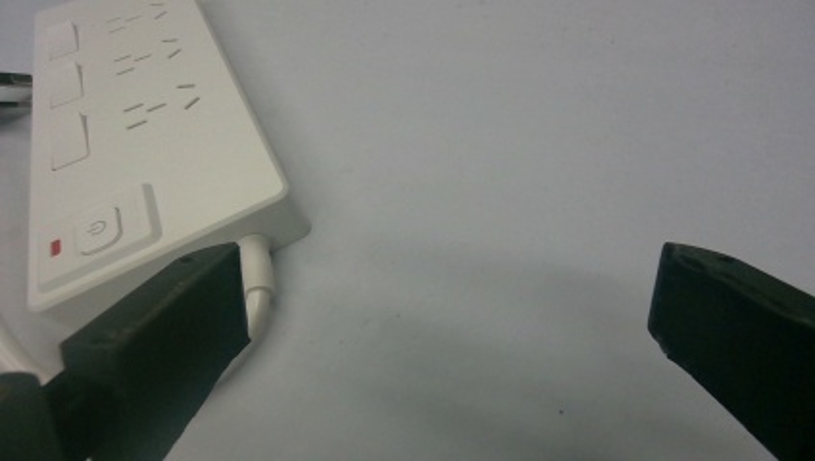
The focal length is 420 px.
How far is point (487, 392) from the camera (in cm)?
12.1
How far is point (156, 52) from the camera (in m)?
0.200
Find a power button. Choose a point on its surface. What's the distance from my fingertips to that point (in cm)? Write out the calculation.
Where the fingertips would meet: at (439, 254), depth ~ 11.2 cm
Power button: at (97, 227), depth ~ 13.7 cm
Forward = object depth - fingertip depth = 13.7 - 11.2 = 2.5 cm
Right of the fingertips ~ -11.1 cm
Down from the fingertips ~ -0.7 cm
Straight-line distance = sqrt(forward**2 + right**2 + down**2) = sqrt(2.5**2 + (-11.1)**2 + (-0.7)**2) = 11.4 cm
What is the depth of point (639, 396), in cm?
11.6
